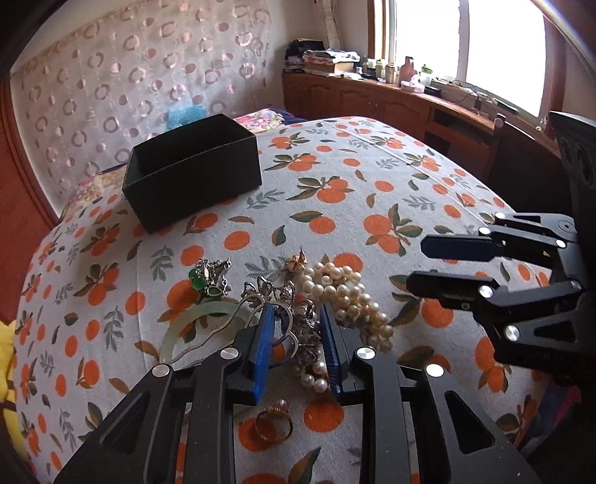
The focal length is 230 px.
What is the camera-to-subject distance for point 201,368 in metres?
0.066

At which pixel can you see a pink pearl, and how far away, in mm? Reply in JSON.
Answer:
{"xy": [274, 421], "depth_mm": 97}

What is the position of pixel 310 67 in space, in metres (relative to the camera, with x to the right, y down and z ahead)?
(0.103, -1.542, 1.442)

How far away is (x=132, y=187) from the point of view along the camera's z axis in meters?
0.148

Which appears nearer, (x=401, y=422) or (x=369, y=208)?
(x=401, y=422)

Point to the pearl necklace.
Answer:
[350, 298]

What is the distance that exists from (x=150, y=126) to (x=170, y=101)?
27.0 centimetres

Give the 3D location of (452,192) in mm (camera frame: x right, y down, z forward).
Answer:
(186, -73, 223)

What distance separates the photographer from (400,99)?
3.327 feet

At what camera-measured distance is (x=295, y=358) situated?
115 millimetres

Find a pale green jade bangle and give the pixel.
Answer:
(191, 317)

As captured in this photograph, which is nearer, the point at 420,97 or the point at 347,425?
the point at 347,425

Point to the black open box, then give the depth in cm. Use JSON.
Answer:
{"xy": [194, 175], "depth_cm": 17.7}

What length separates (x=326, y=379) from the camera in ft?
0.356

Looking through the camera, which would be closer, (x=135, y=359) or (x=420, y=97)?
(x=135, y=359)

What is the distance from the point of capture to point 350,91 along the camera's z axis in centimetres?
126.8

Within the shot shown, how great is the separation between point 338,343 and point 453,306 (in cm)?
6.8

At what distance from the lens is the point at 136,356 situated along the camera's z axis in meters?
0.116

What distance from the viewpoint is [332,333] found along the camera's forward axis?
9.1cm

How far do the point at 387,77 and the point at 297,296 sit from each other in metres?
1.794

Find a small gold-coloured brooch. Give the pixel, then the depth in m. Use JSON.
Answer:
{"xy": [296, 263], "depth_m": 0.158}

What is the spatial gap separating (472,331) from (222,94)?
2210 mm

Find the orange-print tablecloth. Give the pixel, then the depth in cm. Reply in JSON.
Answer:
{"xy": [373, 194], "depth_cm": 21.6}
